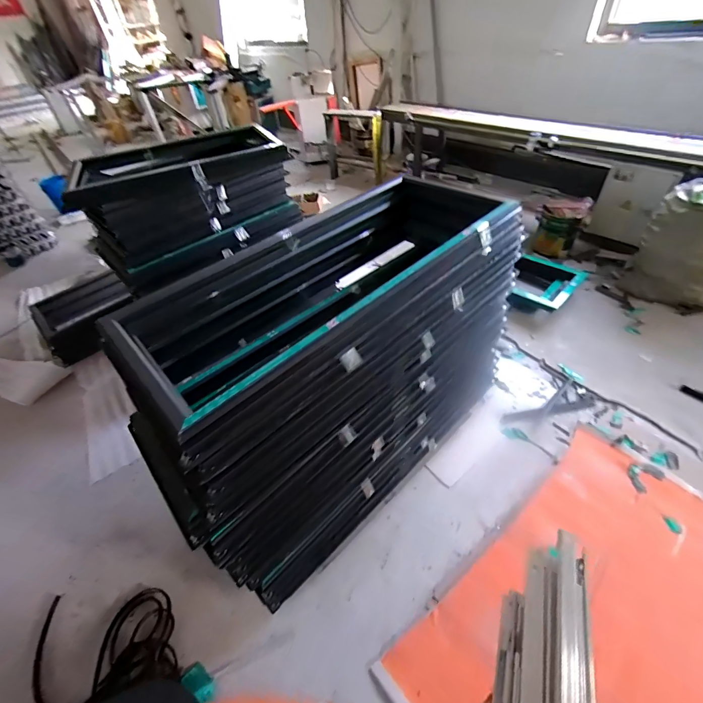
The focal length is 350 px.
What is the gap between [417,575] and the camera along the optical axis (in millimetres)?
1308

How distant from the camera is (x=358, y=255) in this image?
145.6 cm

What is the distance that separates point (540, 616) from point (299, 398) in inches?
22.36

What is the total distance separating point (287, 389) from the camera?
0.779 metres

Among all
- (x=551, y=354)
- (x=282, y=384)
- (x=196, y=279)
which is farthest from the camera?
(x=551, y=354)

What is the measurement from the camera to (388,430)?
1.268m

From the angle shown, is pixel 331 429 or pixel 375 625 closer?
pixel 331 429

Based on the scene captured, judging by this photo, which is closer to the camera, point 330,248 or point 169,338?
point 169,338

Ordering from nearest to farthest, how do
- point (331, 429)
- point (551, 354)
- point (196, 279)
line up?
point (331, 429)
point (196, 279)
point (551, 354)

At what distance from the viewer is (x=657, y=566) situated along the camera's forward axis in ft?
4.195

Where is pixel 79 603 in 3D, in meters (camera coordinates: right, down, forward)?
(-1.056, 0.982, 1.366)

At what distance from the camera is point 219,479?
768 millimetres

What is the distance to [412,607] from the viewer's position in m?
1.239

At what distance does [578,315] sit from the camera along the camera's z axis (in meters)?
2.248

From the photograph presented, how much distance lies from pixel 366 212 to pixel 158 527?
154.9 centimetres

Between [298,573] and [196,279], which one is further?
[298,573]

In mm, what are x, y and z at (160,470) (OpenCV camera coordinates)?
(-514, 320, 946)

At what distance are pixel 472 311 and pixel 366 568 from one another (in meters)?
1.036

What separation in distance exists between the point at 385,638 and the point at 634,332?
7.320 ft

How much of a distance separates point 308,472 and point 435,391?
0.626 metres

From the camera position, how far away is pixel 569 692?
338mm

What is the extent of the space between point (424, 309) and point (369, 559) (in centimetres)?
98.4

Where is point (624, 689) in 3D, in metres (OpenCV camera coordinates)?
(0.834, 1.035, 1.075)
